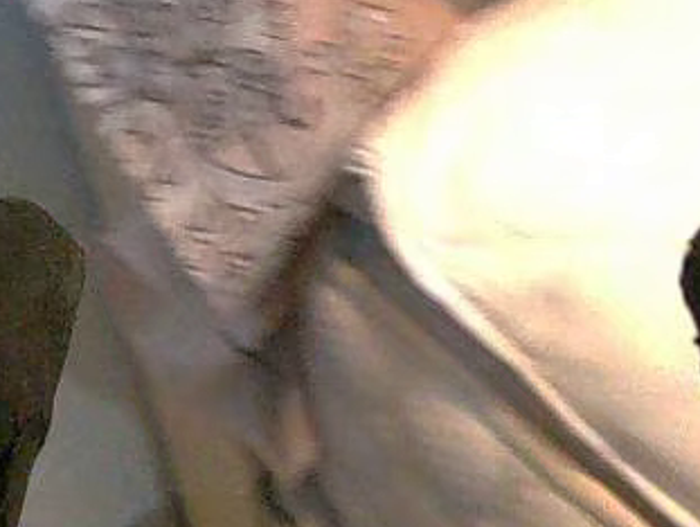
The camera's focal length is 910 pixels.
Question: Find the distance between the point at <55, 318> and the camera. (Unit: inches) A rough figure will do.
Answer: 4 inches

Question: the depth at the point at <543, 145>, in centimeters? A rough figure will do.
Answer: 41 centimeters

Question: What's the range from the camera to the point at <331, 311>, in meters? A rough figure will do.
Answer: 0.45 meters

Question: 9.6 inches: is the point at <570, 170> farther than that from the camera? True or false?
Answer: true

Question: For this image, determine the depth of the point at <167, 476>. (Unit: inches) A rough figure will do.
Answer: 32 inches

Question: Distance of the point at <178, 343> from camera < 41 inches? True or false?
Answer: true

